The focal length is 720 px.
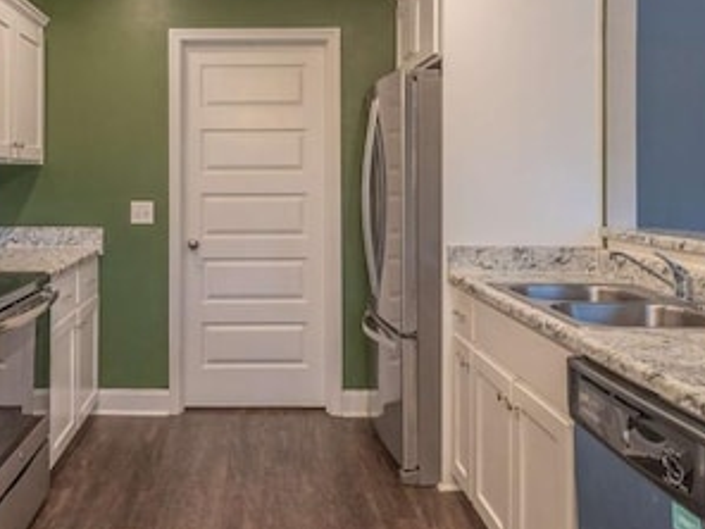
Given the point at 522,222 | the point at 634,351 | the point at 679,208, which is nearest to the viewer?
the point at 634,351

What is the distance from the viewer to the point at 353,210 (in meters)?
4.05

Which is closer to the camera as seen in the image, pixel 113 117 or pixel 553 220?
pixel 553 220

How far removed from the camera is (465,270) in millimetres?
3146

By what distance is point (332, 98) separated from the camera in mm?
3982

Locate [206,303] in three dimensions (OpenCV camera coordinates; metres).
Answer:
(-0.85, 0.22, 4.08)

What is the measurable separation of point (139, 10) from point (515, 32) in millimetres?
2036

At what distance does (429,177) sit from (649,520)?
1.72 metres

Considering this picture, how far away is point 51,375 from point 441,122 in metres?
1.98

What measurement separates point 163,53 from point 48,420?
6.71 ft

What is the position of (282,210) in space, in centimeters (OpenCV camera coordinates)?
(-42, -31, 409)

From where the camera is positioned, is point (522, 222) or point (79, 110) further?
point (79, 110)

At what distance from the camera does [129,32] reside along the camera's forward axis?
376 centimetres

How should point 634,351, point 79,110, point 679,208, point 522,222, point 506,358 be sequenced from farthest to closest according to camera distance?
point 679,208
point 79,110
point 522,222
point 506,358
point 634,351

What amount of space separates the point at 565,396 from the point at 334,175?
87.5 inches

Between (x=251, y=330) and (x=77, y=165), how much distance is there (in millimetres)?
1360

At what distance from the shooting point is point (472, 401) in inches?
115

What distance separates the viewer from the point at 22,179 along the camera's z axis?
375 cm

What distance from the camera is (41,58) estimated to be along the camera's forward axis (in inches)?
144

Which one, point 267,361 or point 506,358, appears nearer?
point 506,358

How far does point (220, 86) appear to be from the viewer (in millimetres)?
3956

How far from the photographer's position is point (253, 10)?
12.6ft

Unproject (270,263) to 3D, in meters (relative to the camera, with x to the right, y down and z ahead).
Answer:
(-0.49, -0.02, 4.11)
